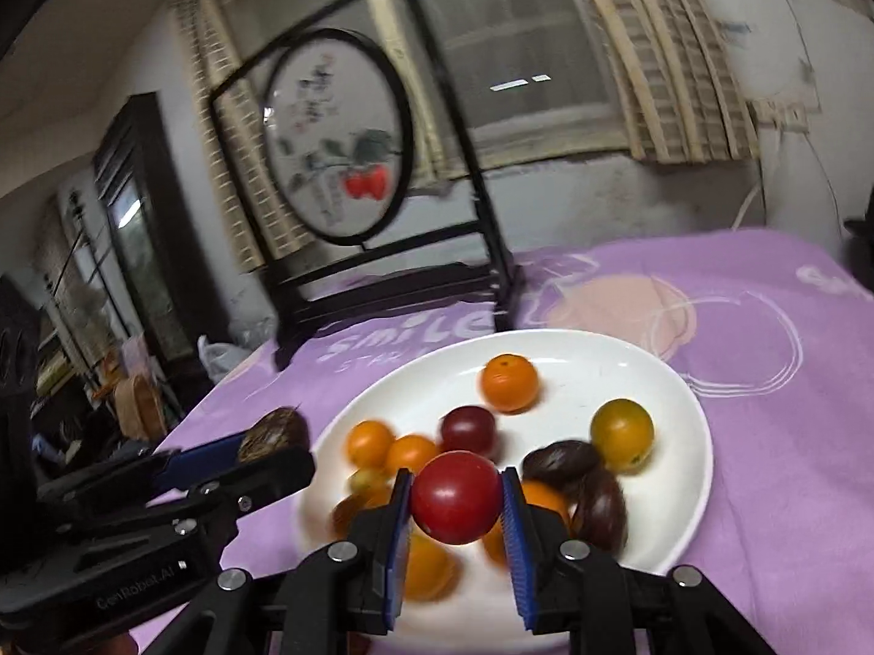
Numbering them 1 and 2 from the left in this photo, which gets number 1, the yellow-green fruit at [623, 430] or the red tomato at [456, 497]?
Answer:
the red tomato
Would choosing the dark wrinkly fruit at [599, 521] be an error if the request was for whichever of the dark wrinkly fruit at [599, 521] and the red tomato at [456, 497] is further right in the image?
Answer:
no
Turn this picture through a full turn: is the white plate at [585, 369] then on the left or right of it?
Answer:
right
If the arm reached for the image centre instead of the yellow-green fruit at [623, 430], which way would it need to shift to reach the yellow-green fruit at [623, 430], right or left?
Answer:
right
